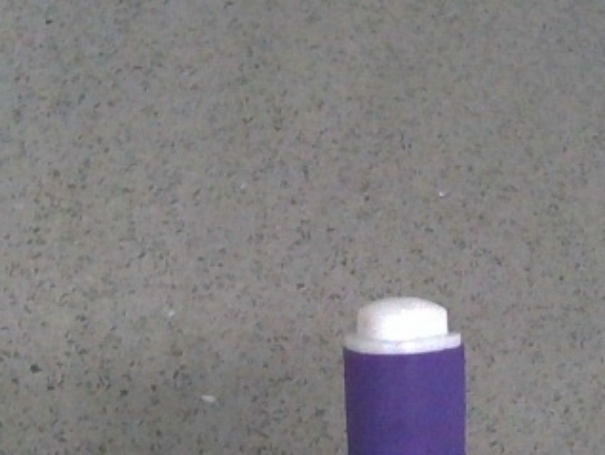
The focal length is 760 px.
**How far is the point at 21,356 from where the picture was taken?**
0.266 meters

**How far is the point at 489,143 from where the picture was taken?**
0.390 meters

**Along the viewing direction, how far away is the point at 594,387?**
0.321 meters

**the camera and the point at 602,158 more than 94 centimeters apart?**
no

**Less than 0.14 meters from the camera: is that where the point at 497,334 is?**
no

